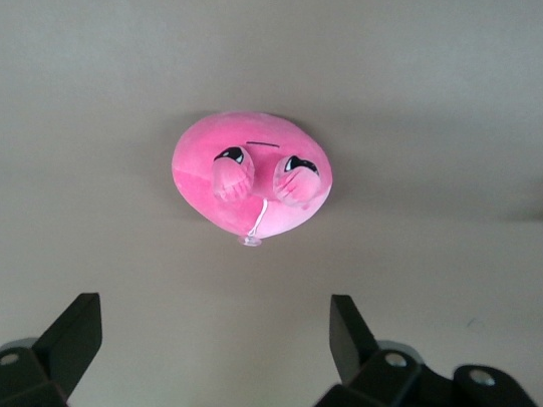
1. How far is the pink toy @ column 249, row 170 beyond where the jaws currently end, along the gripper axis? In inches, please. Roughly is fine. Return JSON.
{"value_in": 8}
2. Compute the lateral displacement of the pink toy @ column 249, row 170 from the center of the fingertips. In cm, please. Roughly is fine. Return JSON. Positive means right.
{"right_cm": 2}
